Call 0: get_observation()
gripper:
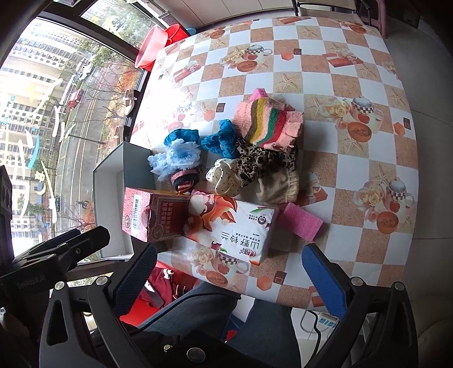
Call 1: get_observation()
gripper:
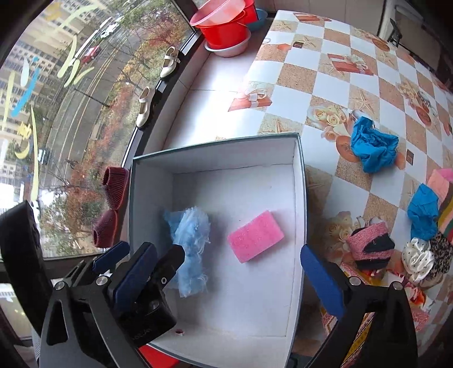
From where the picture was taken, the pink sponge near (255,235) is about 22.0 cm away.
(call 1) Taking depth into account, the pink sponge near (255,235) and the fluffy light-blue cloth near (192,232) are 8.2 cm apart.
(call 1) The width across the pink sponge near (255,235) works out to 4.3 cm.
